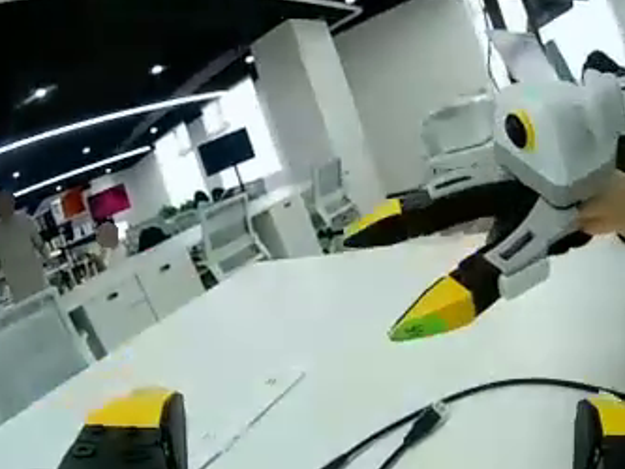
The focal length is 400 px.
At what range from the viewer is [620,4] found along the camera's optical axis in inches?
108.82

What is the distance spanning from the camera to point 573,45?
3.275m

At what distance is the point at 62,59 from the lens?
312.0 cm

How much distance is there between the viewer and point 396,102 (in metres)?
4.736

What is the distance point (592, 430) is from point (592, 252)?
1.752 ft

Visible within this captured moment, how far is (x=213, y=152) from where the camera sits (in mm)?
4064

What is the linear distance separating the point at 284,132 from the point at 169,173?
105.99 inches

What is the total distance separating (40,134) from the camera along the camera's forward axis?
4131mm

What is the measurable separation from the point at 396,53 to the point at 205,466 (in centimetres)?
501.1

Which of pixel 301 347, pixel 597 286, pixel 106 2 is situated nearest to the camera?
pixel 597 286

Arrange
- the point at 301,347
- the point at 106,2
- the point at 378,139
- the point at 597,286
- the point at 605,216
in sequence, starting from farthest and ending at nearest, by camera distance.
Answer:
the point at 378,139 > the point at 106,2 > the point at 301,347 > the point at 597,286 > the point at 605,216

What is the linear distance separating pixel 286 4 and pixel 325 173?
2.077 meters

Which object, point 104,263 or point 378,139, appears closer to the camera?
point 104,263

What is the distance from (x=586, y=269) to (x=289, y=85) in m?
4.213

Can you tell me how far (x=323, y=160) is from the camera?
167.32 inches

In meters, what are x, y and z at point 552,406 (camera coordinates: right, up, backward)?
(0.202, -0.155, -0.277)

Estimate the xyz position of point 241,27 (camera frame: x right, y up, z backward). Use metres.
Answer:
(-0.900, 2.369, -4.117)

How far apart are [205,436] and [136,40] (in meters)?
4.142

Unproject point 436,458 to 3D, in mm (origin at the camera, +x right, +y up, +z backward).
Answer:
(98, -193, -288)

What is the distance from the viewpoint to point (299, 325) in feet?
2.206

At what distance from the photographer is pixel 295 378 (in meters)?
0.508

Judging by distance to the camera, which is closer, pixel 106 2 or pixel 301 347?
pixel 301 347

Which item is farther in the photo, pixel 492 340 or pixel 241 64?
pixel 241 64
